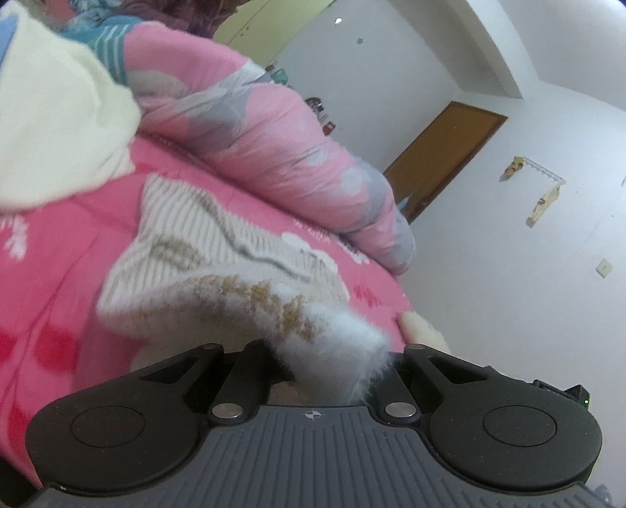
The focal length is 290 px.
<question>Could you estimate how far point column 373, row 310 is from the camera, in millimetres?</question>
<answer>769 millimetres</answer>
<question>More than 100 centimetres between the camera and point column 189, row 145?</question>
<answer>no</answer>
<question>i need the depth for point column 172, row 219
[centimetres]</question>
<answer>36.6 centimetres</answer>
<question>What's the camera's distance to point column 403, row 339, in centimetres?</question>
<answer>76.7 centimetres</answer>
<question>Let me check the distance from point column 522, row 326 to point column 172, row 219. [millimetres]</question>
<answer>1646 millimetres</answer>
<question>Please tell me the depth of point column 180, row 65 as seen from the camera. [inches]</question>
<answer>19.2 inches</answer>
